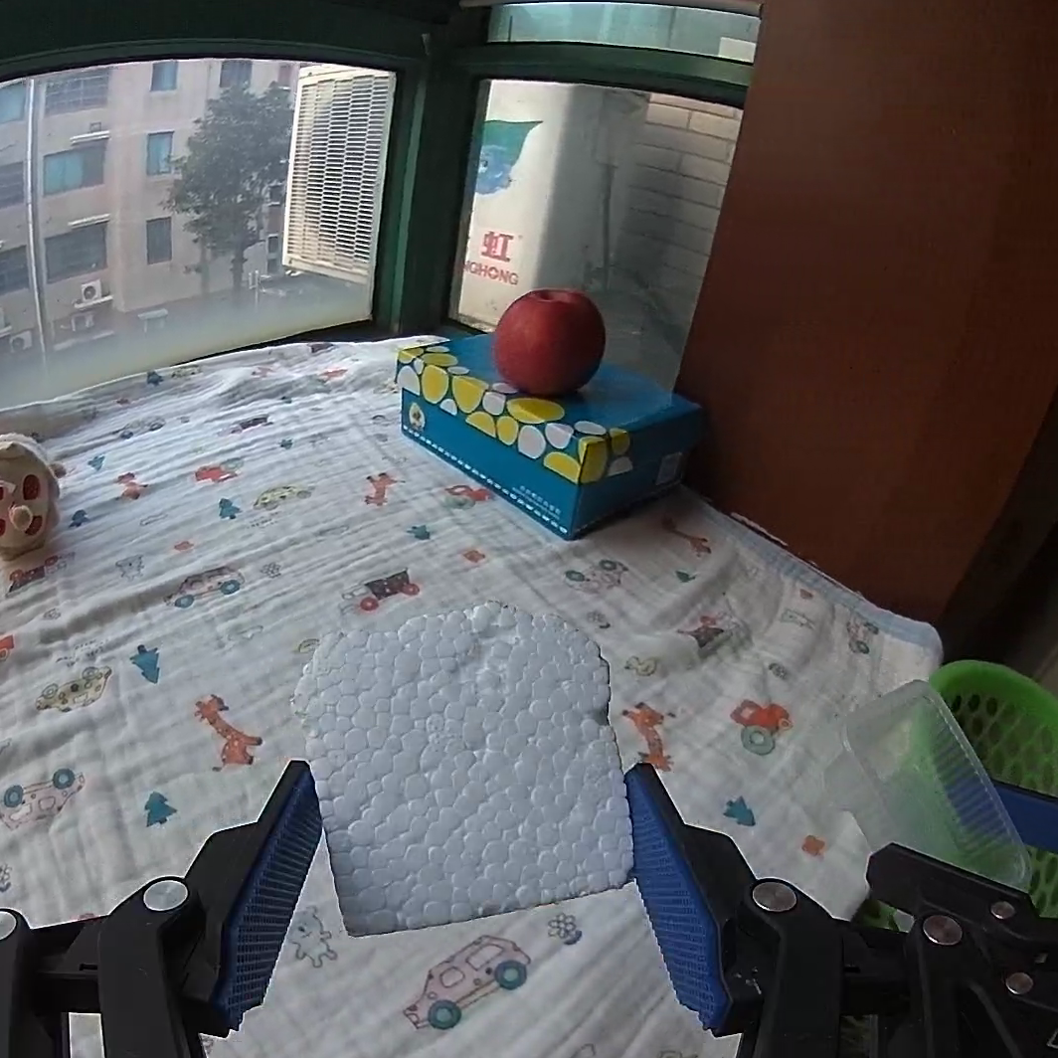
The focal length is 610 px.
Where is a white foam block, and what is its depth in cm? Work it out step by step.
Pixel: (463, 763)
Opposite edges: (317, 792), (614, 734)
Span in the image = sqrt((614 - 317)^2 + (792 - 734)^2) = 303 px
Real span: about 5.7 cm
Distance from the camera = focal length * real span / span in the image = 610 * 5.7 / 303 = 11.5 cm
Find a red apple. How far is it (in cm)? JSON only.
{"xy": [550, 340], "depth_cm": 40.7}
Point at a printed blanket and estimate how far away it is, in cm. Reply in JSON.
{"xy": [21, 773], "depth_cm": 24.8}
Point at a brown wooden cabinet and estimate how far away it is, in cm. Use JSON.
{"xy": [896, 275], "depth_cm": 31.1}
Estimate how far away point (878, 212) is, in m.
0.294
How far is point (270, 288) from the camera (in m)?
0.658
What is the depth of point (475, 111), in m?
0.608
